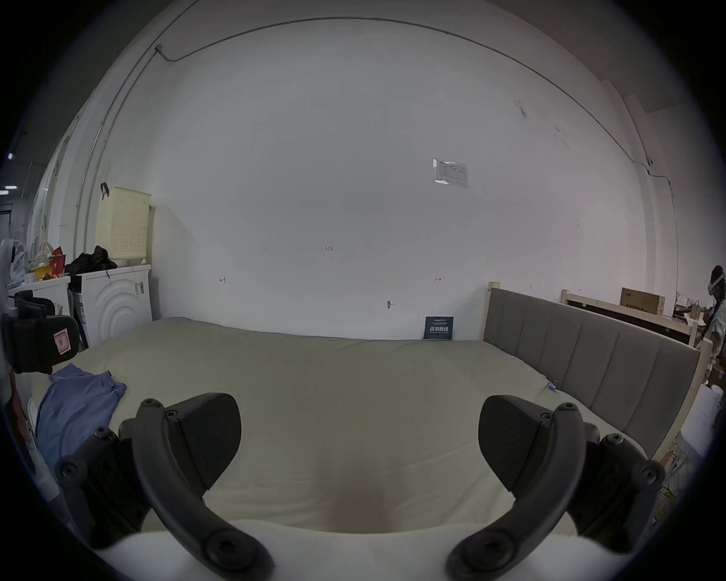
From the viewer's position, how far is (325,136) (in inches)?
39.85

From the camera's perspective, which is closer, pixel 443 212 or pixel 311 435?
pixel 311 435

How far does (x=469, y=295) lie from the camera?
117.4 centimetres

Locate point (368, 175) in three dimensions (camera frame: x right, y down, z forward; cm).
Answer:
(2.8, -62.8, 106.0)

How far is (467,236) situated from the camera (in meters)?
1.13

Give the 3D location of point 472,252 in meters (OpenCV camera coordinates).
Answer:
(0.640, -0.228, 1.142)

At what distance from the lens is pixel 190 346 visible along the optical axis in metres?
0.74

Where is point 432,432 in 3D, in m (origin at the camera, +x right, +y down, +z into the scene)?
(0.172, 0.350, 0.440)

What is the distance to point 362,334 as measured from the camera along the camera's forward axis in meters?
1.17

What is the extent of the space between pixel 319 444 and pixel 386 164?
125.3 cm

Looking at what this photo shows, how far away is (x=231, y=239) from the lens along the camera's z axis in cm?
106.8

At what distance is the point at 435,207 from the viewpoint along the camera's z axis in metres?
1.10

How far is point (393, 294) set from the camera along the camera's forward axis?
1.15 m

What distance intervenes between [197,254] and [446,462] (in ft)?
4.99

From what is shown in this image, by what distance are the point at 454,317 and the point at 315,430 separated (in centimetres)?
101.0

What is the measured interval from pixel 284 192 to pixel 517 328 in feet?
4.49

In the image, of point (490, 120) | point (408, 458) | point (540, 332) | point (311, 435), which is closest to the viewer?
point (408, 458)

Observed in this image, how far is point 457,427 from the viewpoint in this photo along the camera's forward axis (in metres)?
0.45

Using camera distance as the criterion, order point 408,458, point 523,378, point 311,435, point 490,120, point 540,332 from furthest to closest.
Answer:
point 490,120
point 540,332
point 523,378
point 311,435
point 408,458

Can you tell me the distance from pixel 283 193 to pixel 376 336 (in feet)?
3.09

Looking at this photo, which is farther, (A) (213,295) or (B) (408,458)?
(A) (213,295)

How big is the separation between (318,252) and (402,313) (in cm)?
56.0
